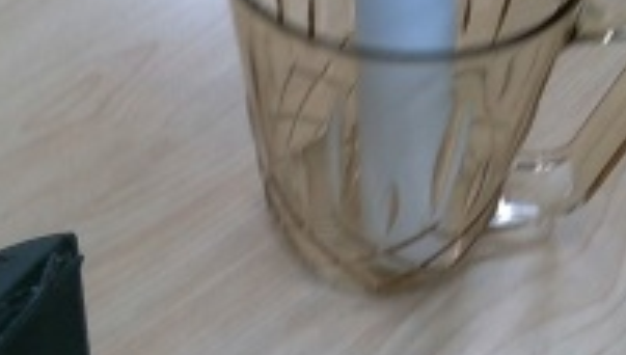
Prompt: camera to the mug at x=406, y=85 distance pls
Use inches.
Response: About 5.5 in.

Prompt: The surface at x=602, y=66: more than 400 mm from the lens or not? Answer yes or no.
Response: No.

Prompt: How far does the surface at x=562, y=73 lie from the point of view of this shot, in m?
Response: About 0.256 m.

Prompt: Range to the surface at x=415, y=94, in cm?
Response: About 14.1 cm.

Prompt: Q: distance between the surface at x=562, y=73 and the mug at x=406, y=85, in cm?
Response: About 14.0 cm.

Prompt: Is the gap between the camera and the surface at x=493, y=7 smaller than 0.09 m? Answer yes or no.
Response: No.

